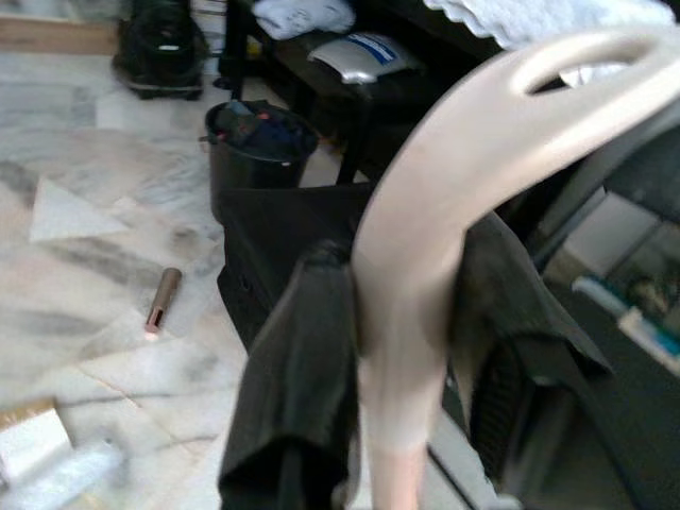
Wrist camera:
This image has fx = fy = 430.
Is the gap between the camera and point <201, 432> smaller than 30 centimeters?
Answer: no
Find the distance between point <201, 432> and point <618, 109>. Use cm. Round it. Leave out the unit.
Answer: 88
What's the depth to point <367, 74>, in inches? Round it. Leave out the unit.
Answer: 38
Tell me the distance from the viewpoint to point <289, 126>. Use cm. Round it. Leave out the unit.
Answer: 115
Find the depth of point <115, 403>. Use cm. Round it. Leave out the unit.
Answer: 81
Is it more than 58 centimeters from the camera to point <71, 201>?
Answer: yes
